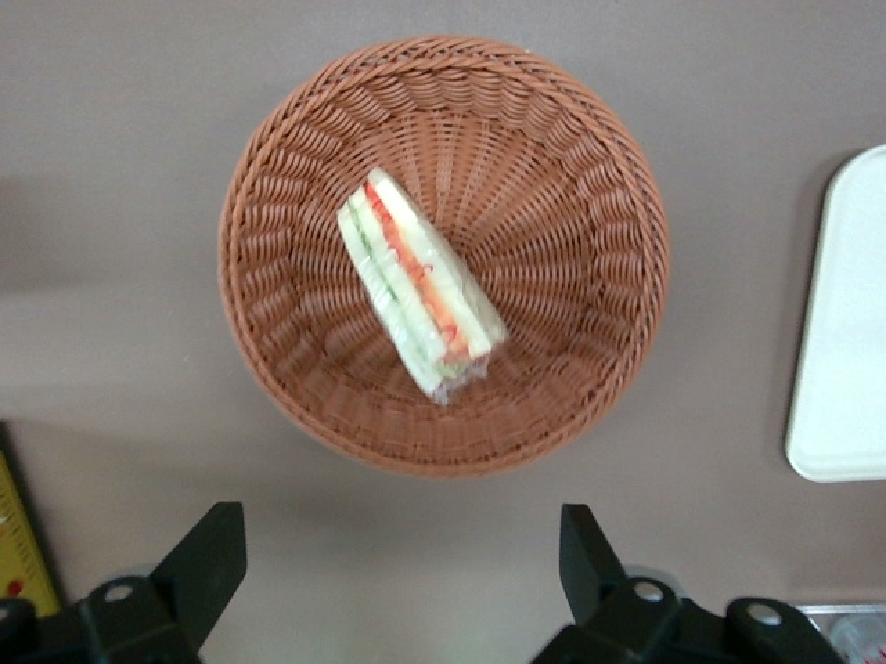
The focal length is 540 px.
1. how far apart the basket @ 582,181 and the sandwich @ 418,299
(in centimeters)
Somewhere around 14.6cm.
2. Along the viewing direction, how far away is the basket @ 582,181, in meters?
I'd estimate 0.360m.
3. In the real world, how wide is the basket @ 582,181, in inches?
My estimate is 11.4in.
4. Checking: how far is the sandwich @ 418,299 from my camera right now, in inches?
Looks like 12.0in.
